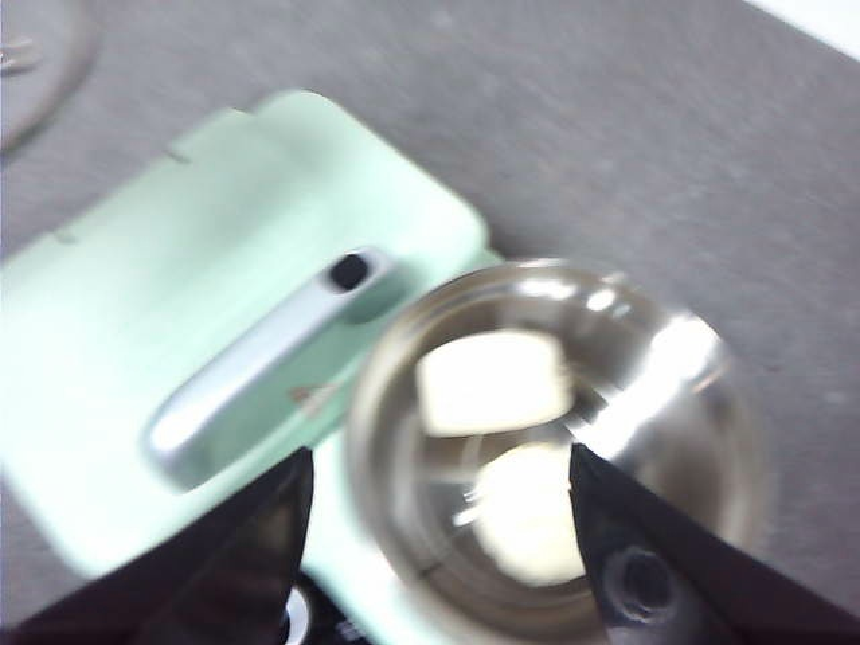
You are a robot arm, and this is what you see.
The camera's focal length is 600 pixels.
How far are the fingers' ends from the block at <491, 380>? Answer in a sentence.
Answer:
Distance is 12.6 cm.
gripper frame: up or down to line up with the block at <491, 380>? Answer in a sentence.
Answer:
Shift down.
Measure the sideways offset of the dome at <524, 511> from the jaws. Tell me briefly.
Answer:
3.1 cm to the right, more or less.
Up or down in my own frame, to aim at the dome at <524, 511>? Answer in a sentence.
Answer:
Shift down.
